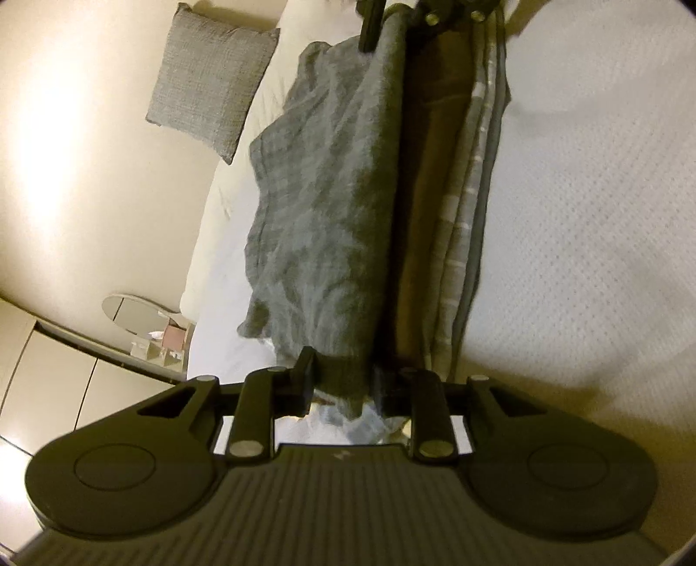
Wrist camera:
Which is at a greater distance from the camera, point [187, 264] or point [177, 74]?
The more distant is point [187, 264].
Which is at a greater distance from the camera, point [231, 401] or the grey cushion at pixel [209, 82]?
The more distant is the grey cushion at pixel [209, 82].
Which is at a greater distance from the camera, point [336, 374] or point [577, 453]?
The more distant is point [336, 374].
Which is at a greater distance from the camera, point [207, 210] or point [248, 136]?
The more distant is point [207, 210].
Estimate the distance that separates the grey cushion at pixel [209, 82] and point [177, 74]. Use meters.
Close to 0.112 metres.
